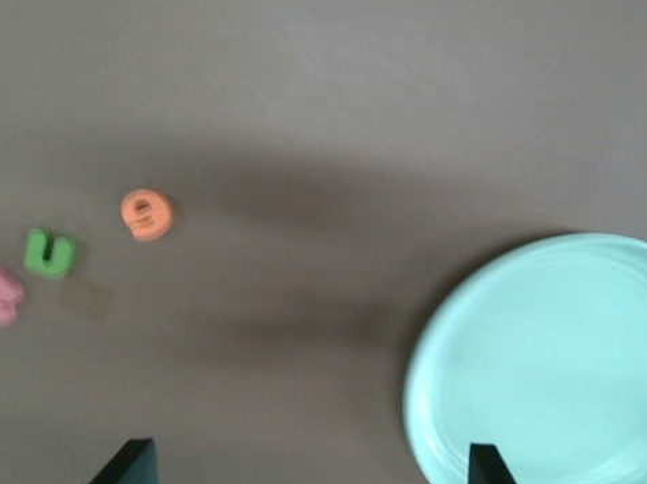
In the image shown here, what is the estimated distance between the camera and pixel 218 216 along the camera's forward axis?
0.31 meters

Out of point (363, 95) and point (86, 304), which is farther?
point (86, 304)

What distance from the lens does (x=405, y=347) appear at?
0.32 m

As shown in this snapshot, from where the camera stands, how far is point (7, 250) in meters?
0.31

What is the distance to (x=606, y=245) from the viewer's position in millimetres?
289

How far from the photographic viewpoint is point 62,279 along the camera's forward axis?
317mm

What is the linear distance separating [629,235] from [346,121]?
18.0cm

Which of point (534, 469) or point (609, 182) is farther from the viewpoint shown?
point (534, 469)

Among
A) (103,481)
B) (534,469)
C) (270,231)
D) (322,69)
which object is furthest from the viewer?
(534,469)

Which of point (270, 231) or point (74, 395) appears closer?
point (270, 231)

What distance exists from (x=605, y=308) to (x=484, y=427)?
10.4 cm

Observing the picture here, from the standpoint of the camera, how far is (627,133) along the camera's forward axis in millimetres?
290

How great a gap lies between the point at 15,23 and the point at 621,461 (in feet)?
1.43

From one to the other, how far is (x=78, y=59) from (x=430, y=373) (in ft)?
0.85

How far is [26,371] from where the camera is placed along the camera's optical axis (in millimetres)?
330

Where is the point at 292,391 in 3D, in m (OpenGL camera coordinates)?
(-0.019, -0.094, -0.329)

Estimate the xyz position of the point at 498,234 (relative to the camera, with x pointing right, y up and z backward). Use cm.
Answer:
(10.2, 0.4, -30.4)

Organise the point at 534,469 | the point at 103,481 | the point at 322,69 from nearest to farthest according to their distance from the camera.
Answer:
1. the point at 103,481
2. the point at 322,69
3. the point at 534,469

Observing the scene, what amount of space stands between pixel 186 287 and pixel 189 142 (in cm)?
8.4

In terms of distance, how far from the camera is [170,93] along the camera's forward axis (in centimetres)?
29.2

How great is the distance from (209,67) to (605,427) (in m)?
0.32

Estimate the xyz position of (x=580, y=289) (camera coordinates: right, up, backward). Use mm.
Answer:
(153, -28, -305)

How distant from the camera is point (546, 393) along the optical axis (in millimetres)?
321
